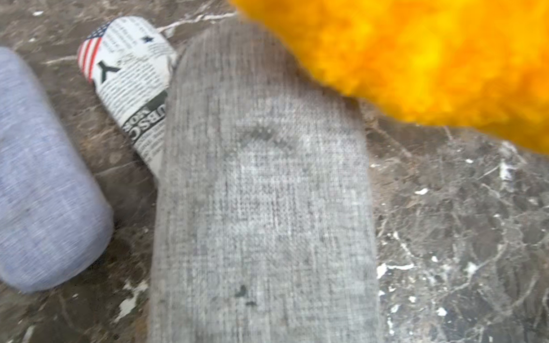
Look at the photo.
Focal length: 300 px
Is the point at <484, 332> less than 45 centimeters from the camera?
Yes.

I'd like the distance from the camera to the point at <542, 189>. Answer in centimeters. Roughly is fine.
26 centimeters.

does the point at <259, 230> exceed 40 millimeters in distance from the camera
Yes.

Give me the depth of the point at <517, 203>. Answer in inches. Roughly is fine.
10 inches.

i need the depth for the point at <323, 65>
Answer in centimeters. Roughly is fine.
6 centimeters.

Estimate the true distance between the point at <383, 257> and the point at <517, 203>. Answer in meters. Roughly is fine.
0.13 meters.

